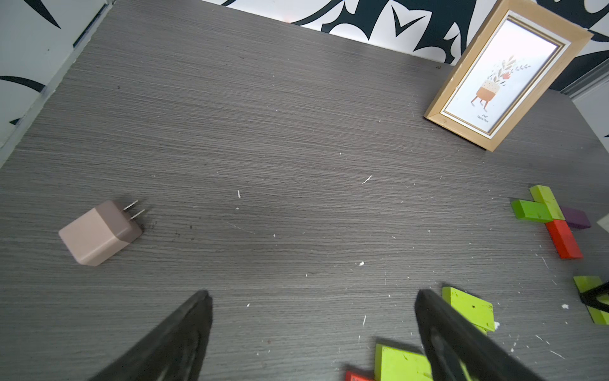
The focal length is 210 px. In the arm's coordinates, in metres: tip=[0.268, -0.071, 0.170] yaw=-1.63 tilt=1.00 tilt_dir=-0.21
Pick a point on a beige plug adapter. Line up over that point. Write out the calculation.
Beige plug adapter: at (94, 237)
Going straight down, the gripper lands at: (277, 308)
Gap right in the picture ≈ -0.174 m
Gap up in the picture ≈ 0.053 m
Picture right, in the arm's axes = (cos(yaw), sin(yaw)) = (cos(-1.63), sin(-1.63)) = (-0.059, -0.998)
Picture up, in the arm's axes = (-sin(yaw), cos(yaw)) = (0.998, -0.059)
Move = gap right × picture right + gap up × picture up = -0.174 × (-0.059, -0.998) + 0.053 × (0.998, -0.059) = (0.063, 0.171) m
Target = tip + move = (0.268, -0.071) + (0.063, 0.171) = (0.331, 0.100) m
Distance to move = √(0.063² + 0.171²) = 0.182 m
Lined up before the move (within 0.02 m)? 0.182 ≥ 0.02, so no
